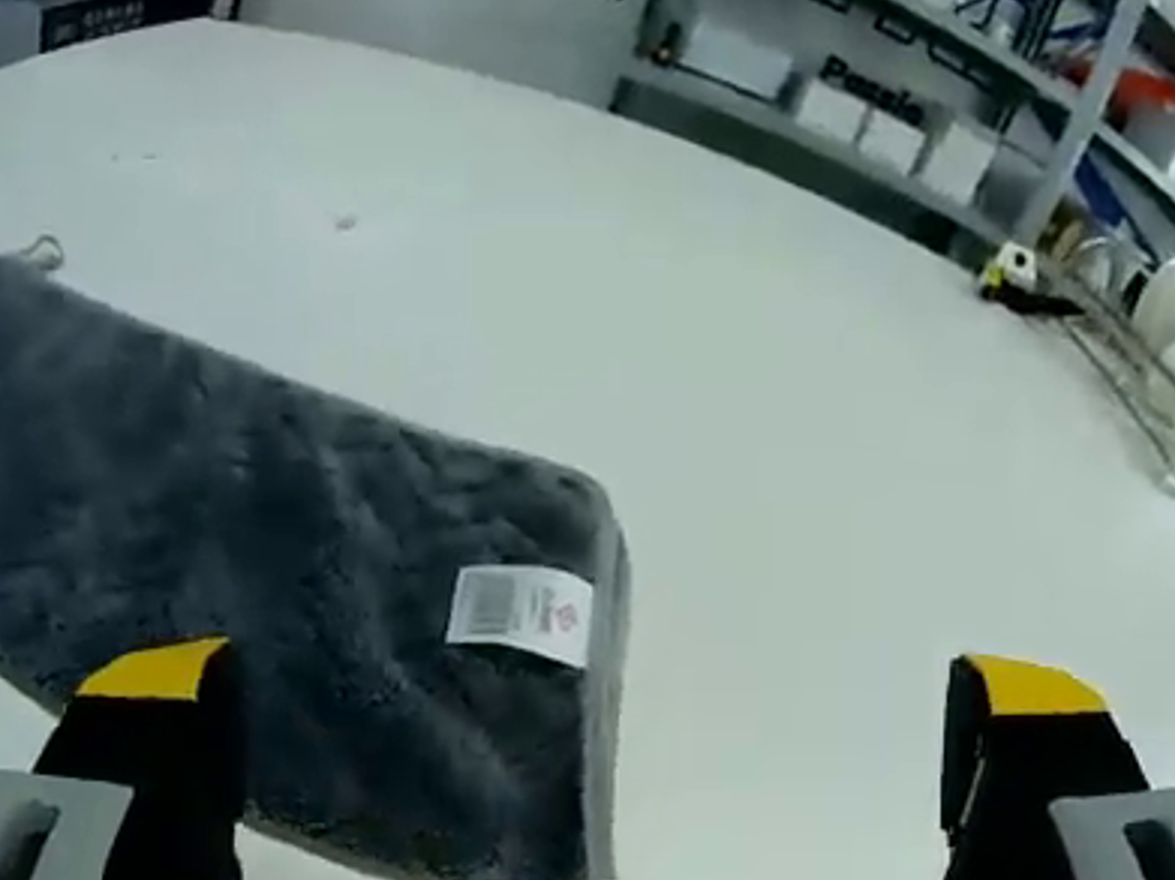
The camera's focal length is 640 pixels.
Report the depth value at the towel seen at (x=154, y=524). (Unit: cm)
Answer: 18.3 cm.
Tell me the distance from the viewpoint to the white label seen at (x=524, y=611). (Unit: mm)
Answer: 193 mm.
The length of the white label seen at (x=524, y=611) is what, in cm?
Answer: 4.6 cm.
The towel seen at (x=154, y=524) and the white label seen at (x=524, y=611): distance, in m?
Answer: 0.133 m.
